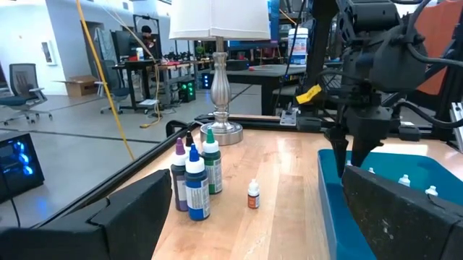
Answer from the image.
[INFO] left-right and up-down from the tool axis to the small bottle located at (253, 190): right by 2.2 centimeters and down by 16.3 centimeters
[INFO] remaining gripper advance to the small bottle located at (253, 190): 23.0 centimeters
